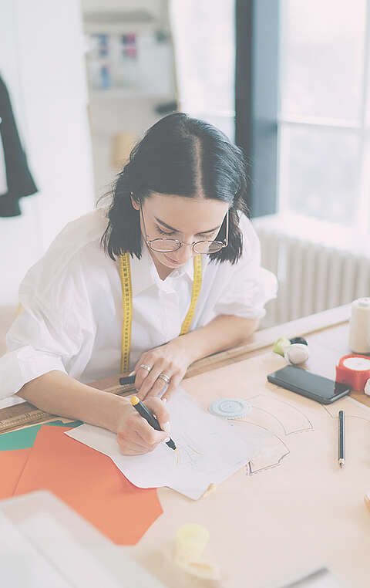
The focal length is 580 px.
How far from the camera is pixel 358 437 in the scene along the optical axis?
1103 mm

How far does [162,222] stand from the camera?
1.18 meters

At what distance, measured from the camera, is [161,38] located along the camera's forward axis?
12.0ft

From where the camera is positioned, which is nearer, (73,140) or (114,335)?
(114,335)

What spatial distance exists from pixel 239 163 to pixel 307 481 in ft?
2.22

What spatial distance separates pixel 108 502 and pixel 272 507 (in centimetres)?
26

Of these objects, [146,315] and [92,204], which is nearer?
[146,315]

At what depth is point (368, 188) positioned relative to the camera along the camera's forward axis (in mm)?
2920

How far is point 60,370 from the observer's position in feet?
4.15

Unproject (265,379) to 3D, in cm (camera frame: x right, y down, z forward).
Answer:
(18, 19, 132)

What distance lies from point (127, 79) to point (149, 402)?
10.1ft

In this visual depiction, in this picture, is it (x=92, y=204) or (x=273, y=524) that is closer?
(x=273, y=524)

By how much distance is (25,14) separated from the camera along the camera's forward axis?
100 inches

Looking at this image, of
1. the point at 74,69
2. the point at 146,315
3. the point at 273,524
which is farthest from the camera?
the point at 74,69

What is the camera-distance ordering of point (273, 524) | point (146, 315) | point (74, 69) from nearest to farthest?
point (273, 524), point (146, 315), point (74, 69)

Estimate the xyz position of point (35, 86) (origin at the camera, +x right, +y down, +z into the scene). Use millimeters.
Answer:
(-688, -953, 2654)

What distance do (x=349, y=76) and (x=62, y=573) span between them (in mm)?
2794

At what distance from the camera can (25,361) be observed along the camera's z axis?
1208 mm

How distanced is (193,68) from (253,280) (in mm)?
2647

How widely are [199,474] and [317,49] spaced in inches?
103

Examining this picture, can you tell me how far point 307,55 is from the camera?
10.1ft

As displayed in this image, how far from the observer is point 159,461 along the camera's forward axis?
40.8 inches

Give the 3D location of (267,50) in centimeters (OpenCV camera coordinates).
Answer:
(45, -132, 315)
